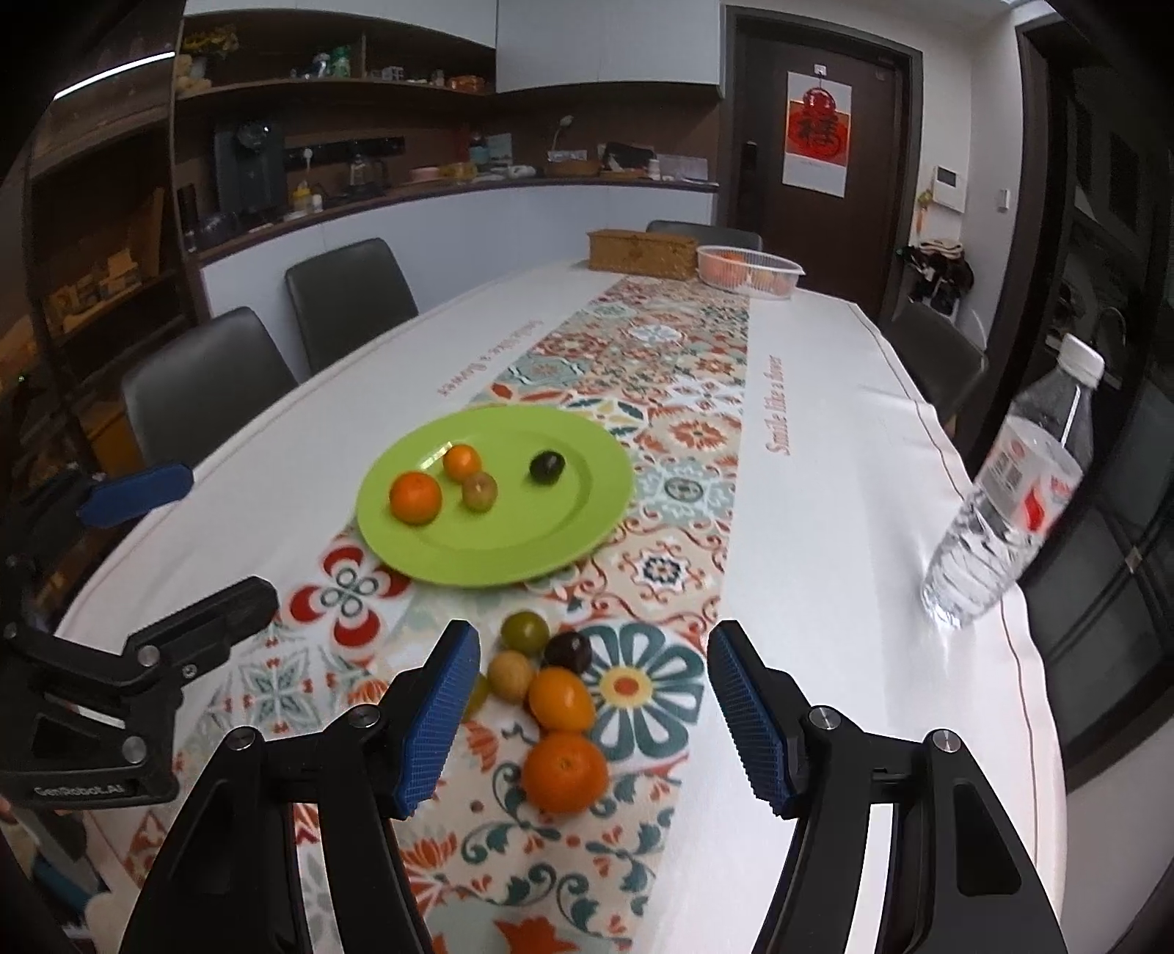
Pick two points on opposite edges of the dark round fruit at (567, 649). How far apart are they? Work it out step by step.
True size ≈ 2.5 cm
Edges: (547, 643), (591, 657)
Apparent size = √((591 - 547)² + (657 - 643)²) = 46 px
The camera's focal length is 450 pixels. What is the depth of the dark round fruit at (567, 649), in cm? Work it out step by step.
Distance = focal length × true size / apparent size = 450 × 2.5 / 46 = 24.5 cm
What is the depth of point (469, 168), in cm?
172.2
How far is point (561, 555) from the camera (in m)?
0.280
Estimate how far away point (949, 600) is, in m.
0.245
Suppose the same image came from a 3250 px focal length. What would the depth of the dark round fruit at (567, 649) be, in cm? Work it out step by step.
Distance = focal length × true size / apparent size = 3250 × 2.5 / 46 = 176.6 cm
